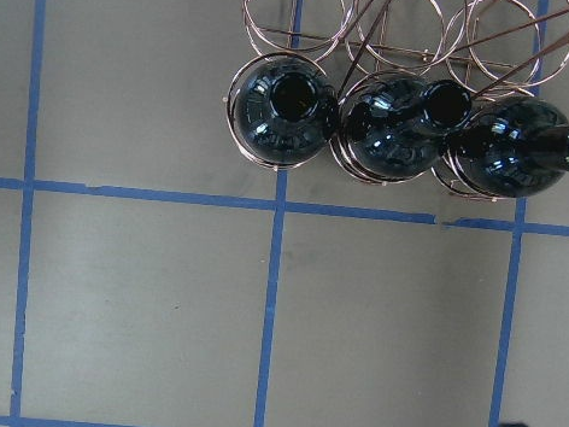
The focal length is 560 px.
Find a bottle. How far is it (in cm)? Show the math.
Location: (516, 146)
Endpoints: (516, 97), (547, 187)
Size in pixels = sqrt((547 - 516)^2 + (187 - 97)^2) = 95 px
Physical size ≈ 6.6 cm
Depth = focal length * physical size / size in pixels = 560 * 6.6 / 95 = 38.9 cm
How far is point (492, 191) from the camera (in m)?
0.406
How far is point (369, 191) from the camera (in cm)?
54.8
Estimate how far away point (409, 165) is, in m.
0.393
